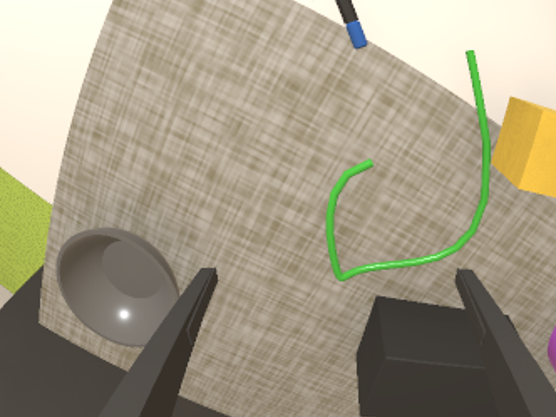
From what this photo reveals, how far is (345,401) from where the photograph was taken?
0.31 m

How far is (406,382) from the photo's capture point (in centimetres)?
21.7

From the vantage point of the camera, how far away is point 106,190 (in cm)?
25.7

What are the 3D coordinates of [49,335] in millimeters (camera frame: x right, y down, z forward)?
(-357, 188, 552)

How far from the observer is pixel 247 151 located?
0.23m

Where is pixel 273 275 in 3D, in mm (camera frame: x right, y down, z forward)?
(-3, 43, 267)

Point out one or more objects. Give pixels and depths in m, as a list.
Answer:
- bowl (116, 283): 0.282 m
- block (422, 365): 0.210 m
- cube (546, 151): 0.170 m

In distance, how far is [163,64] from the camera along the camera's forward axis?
0.722 ft

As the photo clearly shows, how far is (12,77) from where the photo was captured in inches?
9.18

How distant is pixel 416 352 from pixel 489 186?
10.8 cm

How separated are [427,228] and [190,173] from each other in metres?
0.15

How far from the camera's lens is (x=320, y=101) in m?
0.22

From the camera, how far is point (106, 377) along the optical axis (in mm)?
556
